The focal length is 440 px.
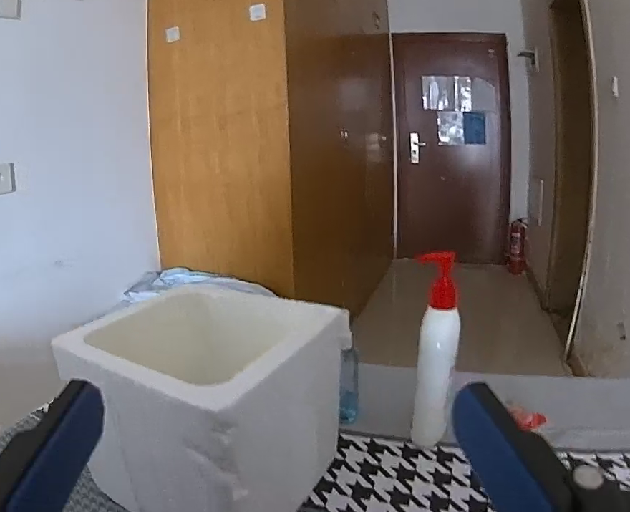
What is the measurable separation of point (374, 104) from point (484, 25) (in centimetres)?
149.6

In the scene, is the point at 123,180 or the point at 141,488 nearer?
the point at 141,488

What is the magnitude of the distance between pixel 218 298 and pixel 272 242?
115.3 centimetres

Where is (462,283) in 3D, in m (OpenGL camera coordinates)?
(1.135, -0.211, -3.249)

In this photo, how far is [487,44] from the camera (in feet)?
10.806

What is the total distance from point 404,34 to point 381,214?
1682mm

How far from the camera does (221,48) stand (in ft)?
4.702

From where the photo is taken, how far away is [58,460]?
0.074m

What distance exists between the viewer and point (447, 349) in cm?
39.1

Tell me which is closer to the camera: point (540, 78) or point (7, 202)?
point (7, 202)

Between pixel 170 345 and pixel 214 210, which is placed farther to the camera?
pixel 214 210

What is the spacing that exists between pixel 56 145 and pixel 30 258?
365 millimetres

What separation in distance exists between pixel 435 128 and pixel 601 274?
2314 mm

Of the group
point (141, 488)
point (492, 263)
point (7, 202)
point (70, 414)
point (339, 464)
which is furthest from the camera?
point (492, 263)

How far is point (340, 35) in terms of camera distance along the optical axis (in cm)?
201.4

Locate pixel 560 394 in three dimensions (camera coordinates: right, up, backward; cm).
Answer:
(31.9, -17.5, -48.2)

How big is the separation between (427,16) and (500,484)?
4.081 meters

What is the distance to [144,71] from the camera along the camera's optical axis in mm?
1527

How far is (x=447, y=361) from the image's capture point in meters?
0.393

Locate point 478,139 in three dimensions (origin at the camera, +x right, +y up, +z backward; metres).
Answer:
(1.430, 0.998, -3.538)

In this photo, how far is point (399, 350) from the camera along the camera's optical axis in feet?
7.332

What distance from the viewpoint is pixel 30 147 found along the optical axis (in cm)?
107.4

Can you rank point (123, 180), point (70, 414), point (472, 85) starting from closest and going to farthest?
point (70, 414) < point (123, 180) < point (472, 85)
